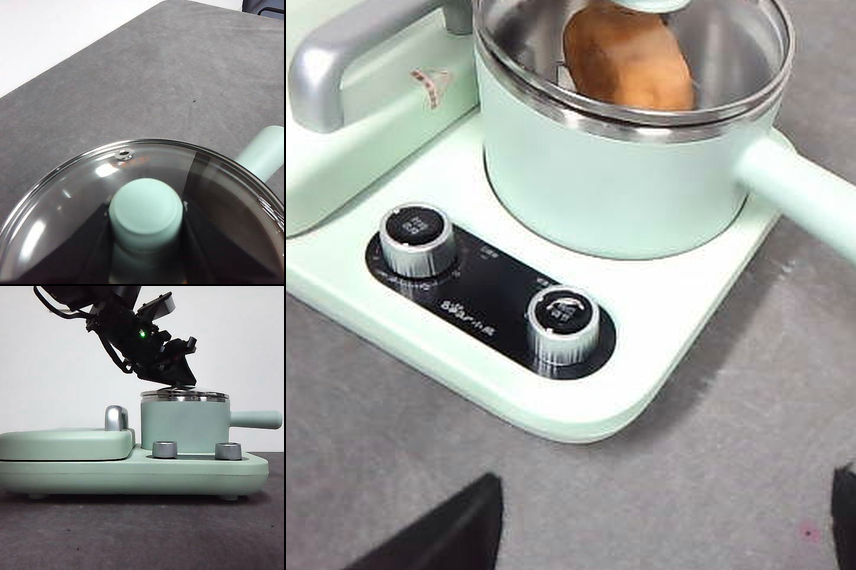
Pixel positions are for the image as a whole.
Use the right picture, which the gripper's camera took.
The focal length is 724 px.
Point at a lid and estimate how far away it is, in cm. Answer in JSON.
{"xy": [742, 34], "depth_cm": 38.4}
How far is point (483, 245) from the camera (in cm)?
37.4
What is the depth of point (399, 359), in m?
0.36
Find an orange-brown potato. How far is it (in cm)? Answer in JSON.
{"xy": [628, 58], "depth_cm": 35.5}
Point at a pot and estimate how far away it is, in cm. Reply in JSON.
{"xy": [623, 161], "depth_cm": 32.8}
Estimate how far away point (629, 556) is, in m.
0.35
